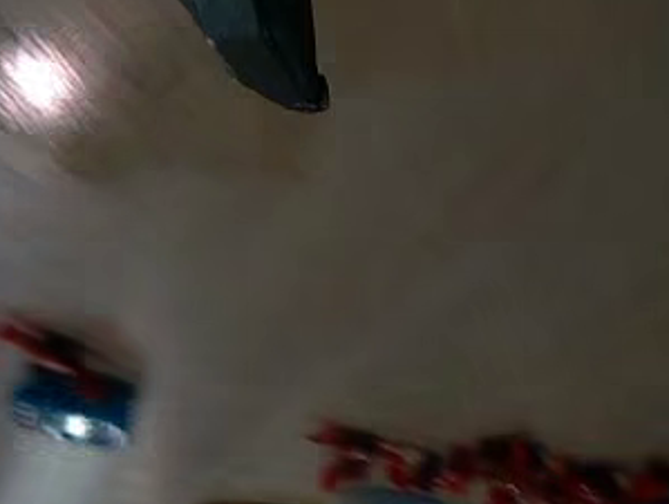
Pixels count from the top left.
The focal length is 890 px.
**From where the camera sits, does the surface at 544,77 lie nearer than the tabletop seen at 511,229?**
Yes

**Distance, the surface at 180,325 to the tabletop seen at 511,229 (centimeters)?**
~16.8 centimeters

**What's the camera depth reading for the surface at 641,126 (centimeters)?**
~21.0 centimeters

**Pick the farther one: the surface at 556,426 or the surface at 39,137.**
The surface at 556,426

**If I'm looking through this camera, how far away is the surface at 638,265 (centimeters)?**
~27.0 centimeters

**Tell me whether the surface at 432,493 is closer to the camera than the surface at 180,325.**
No

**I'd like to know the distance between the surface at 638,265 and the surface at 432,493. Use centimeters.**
~33.9 centimeters

